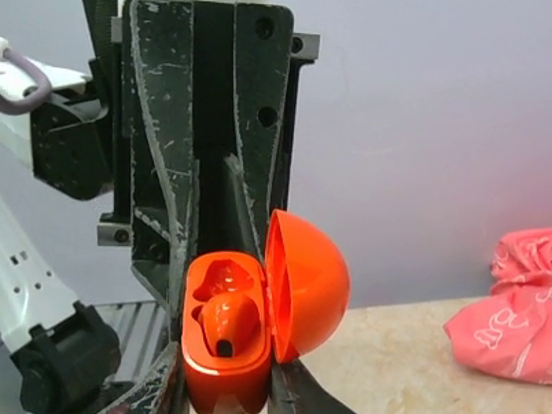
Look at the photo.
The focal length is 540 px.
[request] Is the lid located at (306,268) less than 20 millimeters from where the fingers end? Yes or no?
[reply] No.
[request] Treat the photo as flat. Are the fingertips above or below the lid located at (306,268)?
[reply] Below.
